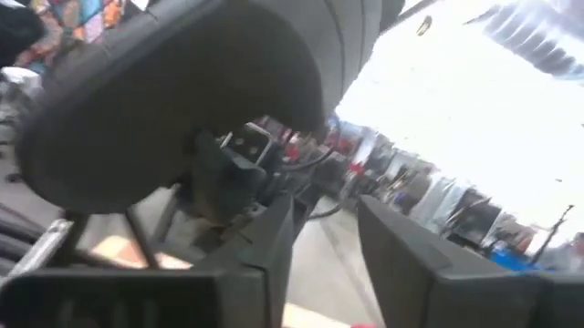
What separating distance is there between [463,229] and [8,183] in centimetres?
486.0

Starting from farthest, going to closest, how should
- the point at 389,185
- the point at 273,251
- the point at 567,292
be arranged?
the point at 389,185, the point at 273,251, the point at 567,292

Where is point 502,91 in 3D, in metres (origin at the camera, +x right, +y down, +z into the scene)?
(2.635, -0.893, 3.634)

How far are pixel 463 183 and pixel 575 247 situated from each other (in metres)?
1.340

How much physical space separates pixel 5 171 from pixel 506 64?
16.619 feet

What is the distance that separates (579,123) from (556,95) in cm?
39.3

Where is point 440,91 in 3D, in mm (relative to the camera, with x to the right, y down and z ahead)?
(2102, -1010, 4130)

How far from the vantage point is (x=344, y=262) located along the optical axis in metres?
3.700

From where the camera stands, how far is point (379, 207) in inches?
3.41

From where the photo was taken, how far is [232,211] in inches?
9.53

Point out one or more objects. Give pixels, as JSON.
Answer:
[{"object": "slide", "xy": [173, 100]}]

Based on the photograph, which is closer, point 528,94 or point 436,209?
point 528,94

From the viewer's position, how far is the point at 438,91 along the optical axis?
13.599ft

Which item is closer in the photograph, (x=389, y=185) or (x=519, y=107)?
(x=519, y=107)

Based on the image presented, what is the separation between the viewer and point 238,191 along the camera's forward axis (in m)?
0.240

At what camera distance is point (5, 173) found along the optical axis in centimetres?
224.8

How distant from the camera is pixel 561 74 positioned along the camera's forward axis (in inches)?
121.01

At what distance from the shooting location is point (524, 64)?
330.2 cm
